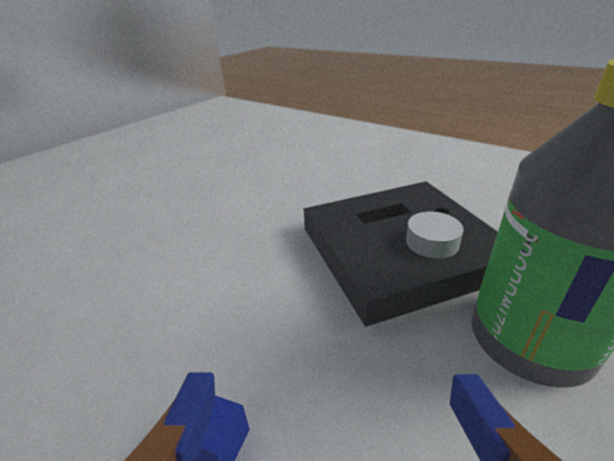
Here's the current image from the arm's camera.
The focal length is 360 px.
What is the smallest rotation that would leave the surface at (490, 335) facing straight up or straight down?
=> about 89°
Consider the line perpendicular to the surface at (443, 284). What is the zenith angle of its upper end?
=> about 89°
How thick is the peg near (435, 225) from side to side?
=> about 0.036 m
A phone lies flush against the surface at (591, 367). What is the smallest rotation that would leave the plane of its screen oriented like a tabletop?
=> about 89°
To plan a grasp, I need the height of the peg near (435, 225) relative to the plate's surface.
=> about 0.014 m
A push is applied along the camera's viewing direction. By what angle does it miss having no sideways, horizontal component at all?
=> about 55°
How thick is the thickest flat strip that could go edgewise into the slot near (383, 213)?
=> about 0.016 m
